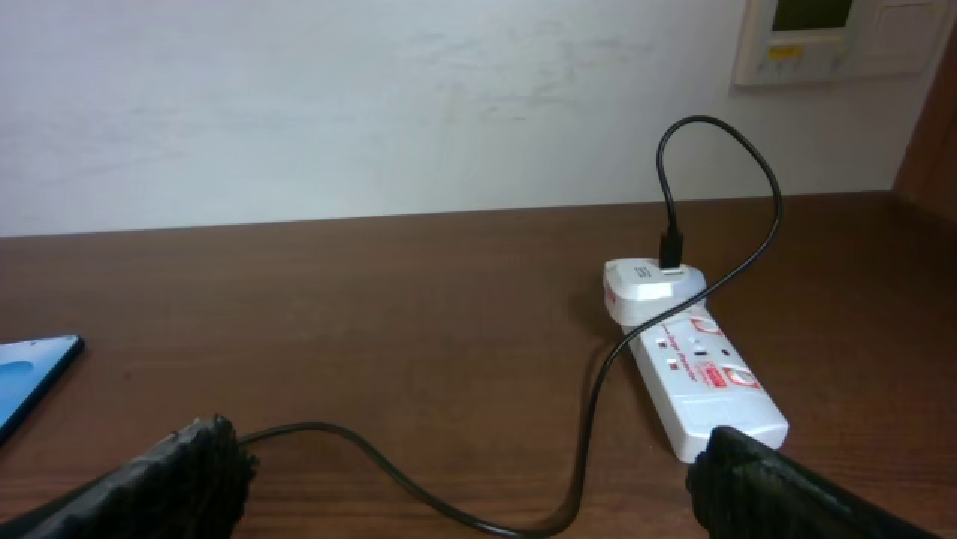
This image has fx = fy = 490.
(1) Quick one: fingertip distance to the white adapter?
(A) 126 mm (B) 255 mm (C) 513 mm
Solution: B
